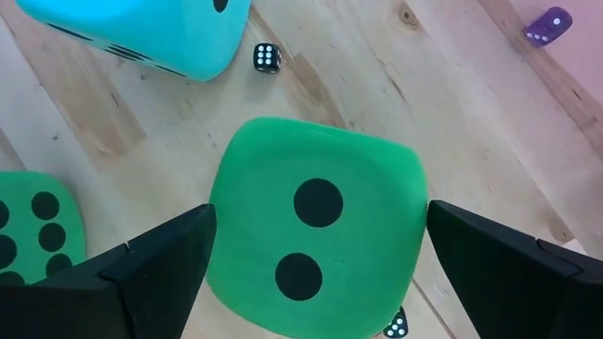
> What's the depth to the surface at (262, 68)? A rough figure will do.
7 inches
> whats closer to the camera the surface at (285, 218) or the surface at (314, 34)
the surface at (285, 218)
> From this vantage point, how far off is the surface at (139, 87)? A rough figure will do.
8 inches
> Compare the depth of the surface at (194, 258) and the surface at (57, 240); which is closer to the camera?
the surface at (194, 258)
